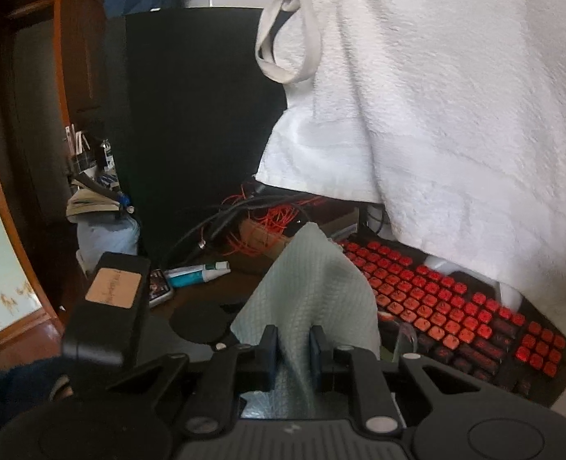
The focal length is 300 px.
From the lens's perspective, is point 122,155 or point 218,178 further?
point 218,178

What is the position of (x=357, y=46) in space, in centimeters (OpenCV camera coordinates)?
(8.6, -22.2, 31.0)

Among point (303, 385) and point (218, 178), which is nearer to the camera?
point (303, 385)

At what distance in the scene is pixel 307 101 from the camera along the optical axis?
16.97 inches

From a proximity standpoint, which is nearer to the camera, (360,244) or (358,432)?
(358,432)

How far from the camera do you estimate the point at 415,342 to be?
0.26 meters

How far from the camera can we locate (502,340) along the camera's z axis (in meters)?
0.24

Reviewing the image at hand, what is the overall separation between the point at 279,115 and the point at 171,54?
201 millimetres

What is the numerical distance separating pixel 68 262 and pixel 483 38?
244.5 cm

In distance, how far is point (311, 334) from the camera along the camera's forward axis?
11.5 centimetres

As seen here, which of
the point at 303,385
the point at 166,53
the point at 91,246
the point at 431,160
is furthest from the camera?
the point at 91,246

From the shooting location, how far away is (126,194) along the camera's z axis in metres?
0.45

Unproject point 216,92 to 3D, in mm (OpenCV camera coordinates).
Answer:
(-99, -207, 415)

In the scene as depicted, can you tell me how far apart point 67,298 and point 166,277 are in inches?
66.97

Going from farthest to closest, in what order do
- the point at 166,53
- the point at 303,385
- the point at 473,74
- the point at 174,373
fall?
the point at 166,53
the point at 473,74
the point at 303,385
the point at 174,373

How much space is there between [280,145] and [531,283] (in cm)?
38.9

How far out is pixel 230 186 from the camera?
479 mm

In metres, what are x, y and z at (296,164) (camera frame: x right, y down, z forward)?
(0.019, -0.095, 0.434)

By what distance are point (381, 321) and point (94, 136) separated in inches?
65.60

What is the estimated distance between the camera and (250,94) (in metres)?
0.44

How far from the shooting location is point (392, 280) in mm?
351

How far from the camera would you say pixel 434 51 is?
259mm

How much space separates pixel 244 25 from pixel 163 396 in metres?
0.49
